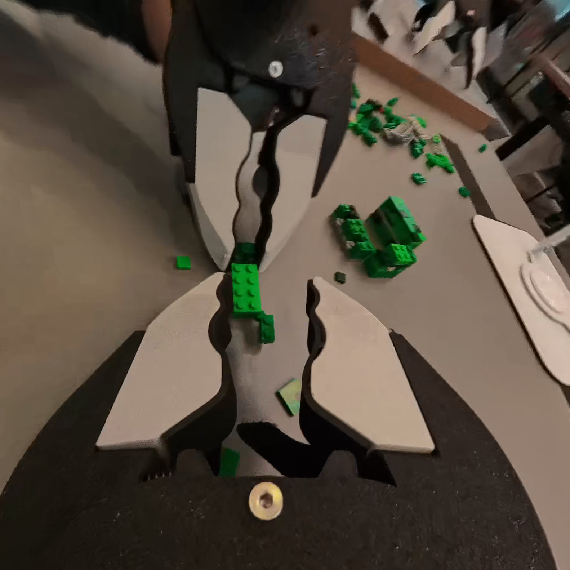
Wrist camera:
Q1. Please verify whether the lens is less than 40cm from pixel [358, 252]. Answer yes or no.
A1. yes

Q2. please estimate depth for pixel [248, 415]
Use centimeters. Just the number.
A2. 15.1

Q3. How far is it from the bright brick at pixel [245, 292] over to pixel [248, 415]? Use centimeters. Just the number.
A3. 6.8

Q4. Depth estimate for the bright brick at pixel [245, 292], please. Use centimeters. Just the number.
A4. 17.0

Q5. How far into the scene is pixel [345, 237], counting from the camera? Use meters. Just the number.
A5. 0.254

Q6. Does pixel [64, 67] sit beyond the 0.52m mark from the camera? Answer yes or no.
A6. no

